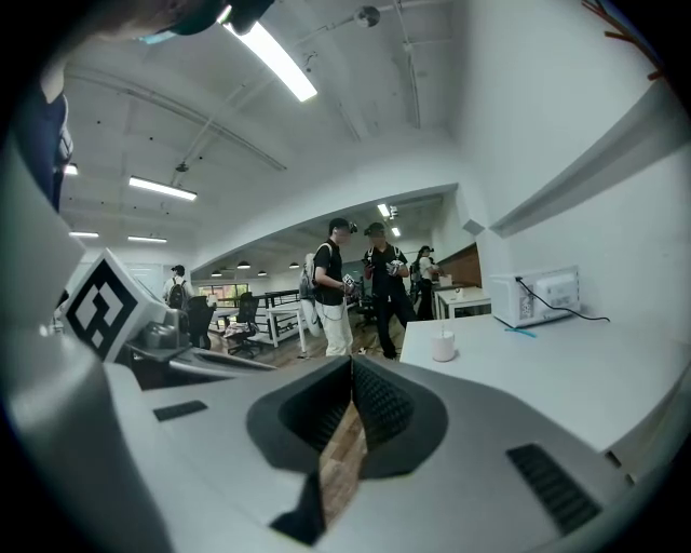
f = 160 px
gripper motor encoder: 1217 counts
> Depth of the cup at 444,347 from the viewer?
~0.49 m
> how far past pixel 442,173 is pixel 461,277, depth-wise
~1.51 m
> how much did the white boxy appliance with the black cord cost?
i can't tell its price from a photo.
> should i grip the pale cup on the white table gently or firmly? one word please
gently
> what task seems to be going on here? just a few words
people testing or using handheld grippers
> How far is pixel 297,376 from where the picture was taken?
~0.07 m
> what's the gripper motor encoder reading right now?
the gripper motor encoder reads 1217 counts.
